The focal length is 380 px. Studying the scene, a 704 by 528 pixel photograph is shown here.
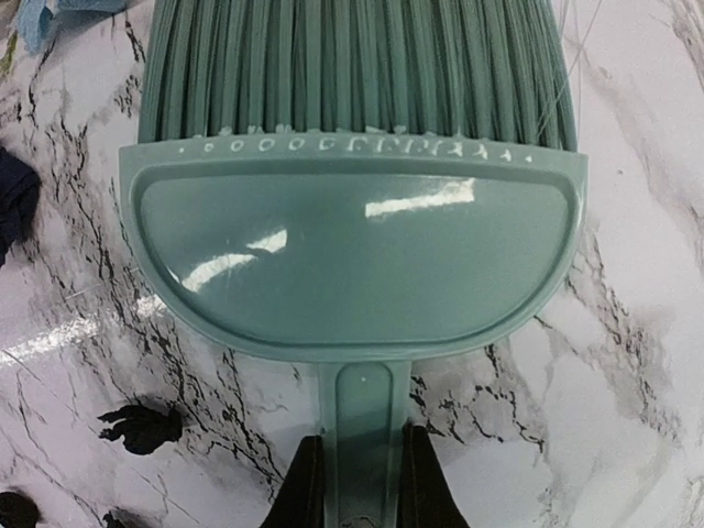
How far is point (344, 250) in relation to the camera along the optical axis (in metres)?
0.087

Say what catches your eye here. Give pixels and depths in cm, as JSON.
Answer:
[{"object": "hand brush", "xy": [352, 260], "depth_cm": 8.8}]

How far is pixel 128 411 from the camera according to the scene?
88mm

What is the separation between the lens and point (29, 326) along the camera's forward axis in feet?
0.298

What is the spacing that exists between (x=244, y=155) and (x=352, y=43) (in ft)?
0.132

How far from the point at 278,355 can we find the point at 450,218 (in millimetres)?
53

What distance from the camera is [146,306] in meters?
0.092

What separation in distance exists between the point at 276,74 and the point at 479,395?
3.97 inches

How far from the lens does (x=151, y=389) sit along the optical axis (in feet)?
0.307

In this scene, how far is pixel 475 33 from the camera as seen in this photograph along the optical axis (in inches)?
3.36

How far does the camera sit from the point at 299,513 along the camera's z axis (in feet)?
0.204

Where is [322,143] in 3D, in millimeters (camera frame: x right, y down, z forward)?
(-4, -26, 83)

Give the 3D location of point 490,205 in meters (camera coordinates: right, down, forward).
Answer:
(0.037, -0.014, 0.089)

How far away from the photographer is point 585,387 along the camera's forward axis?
9.9cm

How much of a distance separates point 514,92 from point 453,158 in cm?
3.0
